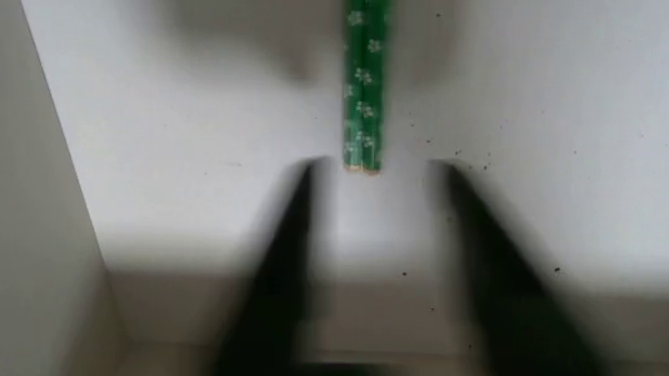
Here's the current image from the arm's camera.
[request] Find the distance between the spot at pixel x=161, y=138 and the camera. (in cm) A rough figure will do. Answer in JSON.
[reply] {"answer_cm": 16}
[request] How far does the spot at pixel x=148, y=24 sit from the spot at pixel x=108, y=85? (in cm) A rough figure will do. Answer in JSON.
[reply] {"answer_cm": 3}
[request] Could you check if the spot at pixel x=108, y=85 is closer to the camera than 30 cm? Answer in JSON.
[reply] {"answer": true}
